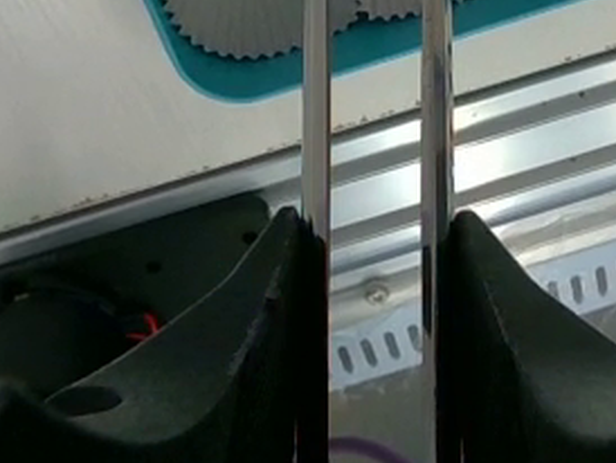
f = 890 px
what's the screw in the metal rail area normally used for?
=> Fastening parts together
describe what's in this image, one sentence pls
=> A wrist-camera view past two dark gripper fingers with thin upright metal strips, over a pale surface with a teal-edged item holding grey serrated pieces, ribbed silver metal rails and a slotted strip.
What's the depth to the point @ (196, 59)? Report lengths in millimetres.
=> It's 274 millimeters away.
